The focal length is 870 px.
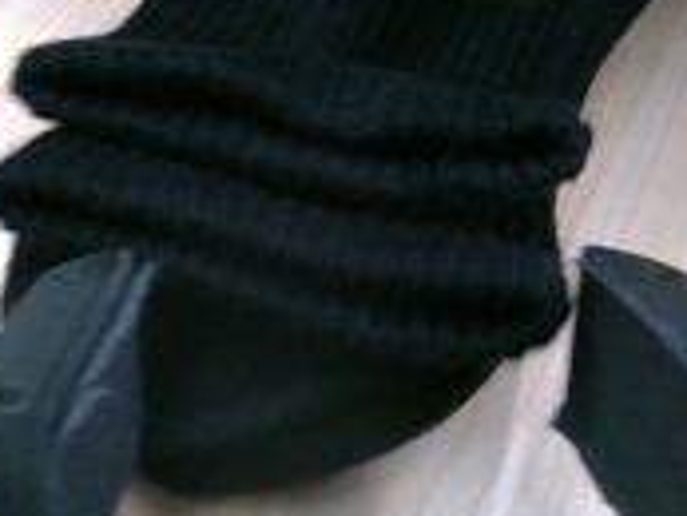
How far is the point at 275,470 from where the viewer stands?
116 mm

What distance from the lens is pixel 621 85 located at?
7.57 inches

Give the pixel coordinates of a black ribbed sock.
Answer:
(307,180)

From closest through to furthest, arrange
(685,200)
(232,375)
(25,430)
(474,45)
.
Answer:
1. (25,430)
2. (232,375)
3. (474,45)
4. (685,200)

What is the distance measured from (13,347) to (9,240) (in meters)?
0.063

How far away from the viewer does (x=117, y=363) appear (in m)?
0.079

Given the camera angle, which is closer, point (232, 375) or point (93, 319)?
point (93, 319)

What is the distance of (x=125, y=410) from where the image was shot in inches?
3.24

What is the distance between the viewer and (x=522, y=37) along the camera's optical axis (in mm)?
161

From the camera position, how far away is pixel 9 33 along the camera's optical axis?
15.1 cm

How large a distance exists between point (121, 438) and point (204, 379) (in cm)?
1.9

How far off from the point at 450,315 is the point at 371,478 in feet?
0.120

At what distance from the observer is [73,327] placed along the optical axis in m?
0.077

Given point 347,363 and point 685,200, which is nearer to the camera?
point 347,363

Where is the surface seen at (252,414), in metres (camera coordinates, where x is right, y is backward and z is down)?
(-0.011, -0.104, 0.019)

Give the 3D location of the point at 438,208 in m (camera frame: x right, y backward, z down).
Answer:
(0.012, -0.113, -0.006)

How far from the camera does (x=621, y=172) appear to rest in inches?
7.01
